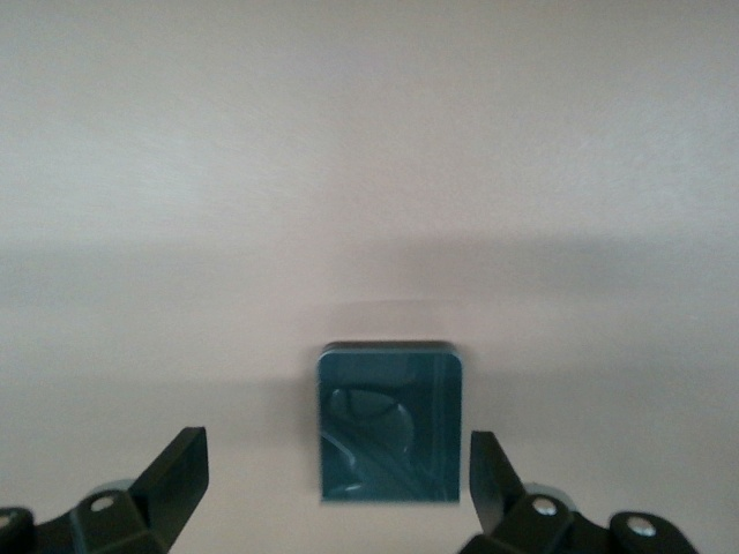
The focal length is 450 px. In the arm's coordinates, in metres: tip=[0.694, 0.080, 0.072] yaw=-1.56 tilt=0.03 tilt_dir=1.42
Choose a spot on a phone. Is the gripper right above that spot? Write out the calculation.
Phone: at (392, 421)
Spot straight below the gripper: (354, 381)
Gap right in the picture ≈ 0.020 m
Gap up in the picture ≈ -0.022 m
Picture right, in the arm's axes = (cos(yaw), sin(yaw)) = (cos(-1.56), sin(-1.56)) = (0.011, -1.000)
Picture up, in the arm's axes = (-sin(yaw), cos(yaw)) = (1.000, 0.011)
Move = gap right · picture right + gap up · picture up = 0.020 · (0.011, -1.000) + (-0.022) · (1.000, 0.011) = (-0.022, -0.020) m
Goal = tip + move = (0.694, 0.080) + (-0.022, -0.020) = (0.672, 0.060) m
Length of the move = √((-0.022)² + (-0.020)²) = 0.030 m
Lined up (within 0.02 m)? 0.030 ≥ 0.02, so no
